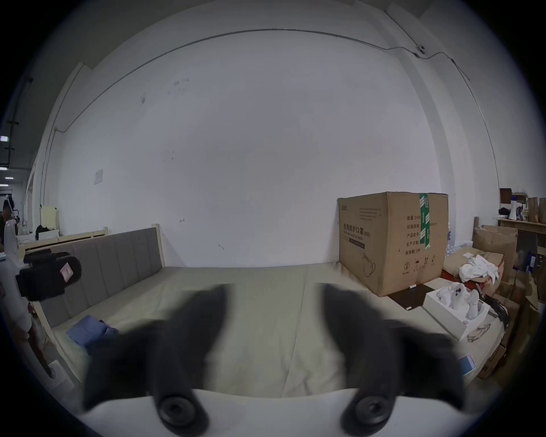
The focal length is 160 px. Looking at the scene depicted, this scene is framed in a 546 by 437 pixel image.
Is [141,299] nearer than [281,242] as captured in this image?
Yes

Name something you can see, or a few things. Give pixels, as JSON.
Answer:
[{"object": "blue garment", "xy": [91, 328]}]

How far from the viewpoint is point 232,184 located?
1.181m

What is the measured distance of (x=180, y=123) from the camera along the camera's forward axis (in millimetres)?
1147

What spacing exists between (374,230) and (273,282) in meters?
0.638

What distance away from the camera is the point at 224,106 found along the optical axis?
1.136 m

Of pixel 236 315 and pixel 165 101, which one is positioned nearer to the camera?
pixel 236 315

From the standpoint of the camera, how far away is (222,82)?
1116 mm

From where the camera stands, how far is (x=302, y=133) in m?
1.145

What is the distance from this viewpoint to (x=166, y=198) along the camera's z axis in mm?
1192

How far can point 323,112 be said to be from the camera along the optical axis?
3.693 ft

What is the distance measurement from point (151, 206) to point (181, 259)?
0.558 meters

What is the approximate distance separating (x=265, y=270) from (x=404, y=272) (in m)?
0.886

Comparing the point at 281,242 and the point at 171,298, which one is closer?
the point at 171,298

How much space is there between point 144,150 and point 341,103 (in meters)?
1.896

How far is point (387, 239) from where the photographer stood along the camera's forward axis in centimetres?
59.2

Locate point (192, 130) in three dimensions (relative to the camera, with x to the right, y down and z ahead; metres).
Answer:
(-0.693, -0.760, 1.153)

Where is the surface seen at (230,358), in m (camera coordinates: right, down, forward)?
(-0.127, 0.421, 0.355)
